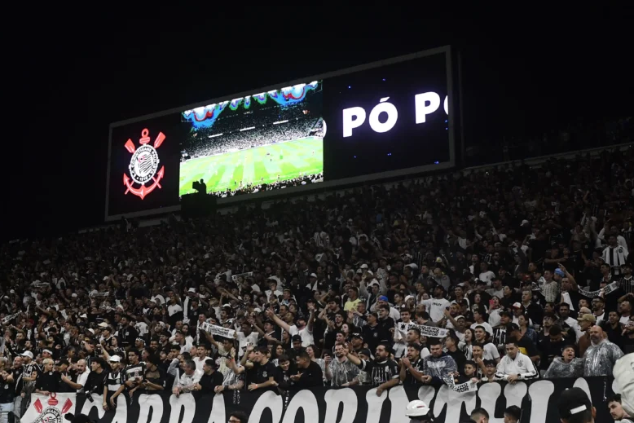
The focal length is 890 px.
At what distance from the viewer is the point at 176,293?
22.4 meters

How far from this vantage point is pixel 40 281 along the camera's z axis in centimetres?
2889

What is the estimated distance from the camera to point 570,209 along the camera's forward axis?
1826 centimetres

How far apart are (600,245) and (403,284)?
386cm

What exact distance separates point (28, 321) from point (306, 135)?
31.2 ft

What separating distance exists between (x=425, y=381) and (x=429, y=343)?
242cm

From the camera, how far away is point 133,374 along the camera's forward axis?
1642cm

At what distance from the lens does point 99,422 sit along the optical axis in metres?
15.5

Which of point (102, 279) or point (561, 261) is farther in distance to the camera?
point (102, 279)

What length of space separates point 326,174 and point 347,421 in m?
14.1

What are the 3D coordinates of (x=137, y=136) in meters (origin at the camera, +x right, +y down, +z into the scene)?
(-6.40, -2.67, 32.03)

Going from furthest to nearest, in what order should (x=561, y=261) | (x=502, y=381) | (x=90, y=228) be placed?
(x=90, y=228)
(x=561, y=261)
(x=502, y=381)

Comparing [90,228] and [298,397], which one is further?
[90,228]

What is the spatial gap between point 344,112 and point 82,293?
30.8 feet

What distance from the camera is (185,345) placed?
18.3 metres

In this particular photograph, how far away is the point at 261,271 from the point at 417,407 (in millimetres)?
13167

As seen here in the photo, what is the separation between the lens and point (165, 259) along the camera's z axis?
26777 mm

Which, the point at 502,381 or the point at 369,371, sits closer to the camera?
the point at 502,381

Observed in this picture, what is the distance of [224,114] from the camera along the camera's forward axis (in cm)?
2944

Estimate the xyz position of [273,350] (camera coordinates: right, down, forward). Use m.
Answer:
(-0.74, 2.38, 15.18)

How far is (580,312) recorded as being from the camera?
487 inches

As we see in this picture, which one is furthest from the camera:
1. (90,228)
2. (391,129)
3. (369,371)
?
(90,228)

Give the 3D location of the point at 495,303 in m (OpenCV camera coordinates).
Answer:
(3.06, 1.58, 15.13)
